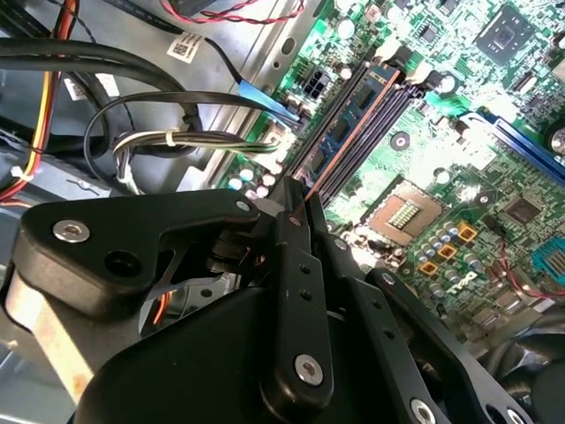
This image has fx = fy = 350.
| point <420, 205> minus point <125, 344> depth | 6.7 in |
| farther item, point <333, 325> vs point <50, 248> | point <333, 325> |
| farther one between point <523, 170> and point <475, 402> | point <523, 170> |
| point <330, 115> / point <475, 402> distance | 6.2 in |
| measured depth of point <330, 115> | 7.8 in |
| distance between point <125, 344> and point <420, 205> | 8.4 in |
| Euclidean distance point <50, 248> to point <523, 170> | 10.1 in |
